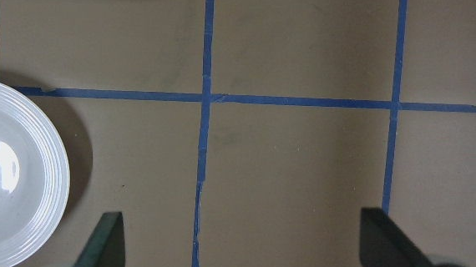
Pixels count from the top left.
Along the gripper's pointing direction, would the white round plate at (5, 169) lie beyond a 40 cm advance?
No.
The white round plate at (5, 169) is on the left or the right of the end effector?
left
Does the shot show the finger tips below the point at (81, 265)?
No.
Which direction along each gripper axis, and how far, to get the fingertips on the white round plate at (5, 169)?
Left: 24.8 cm, then down: 7.8 cm, then forward: 27.7 cm.
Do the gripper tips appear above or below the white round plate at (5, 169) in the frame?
Below.
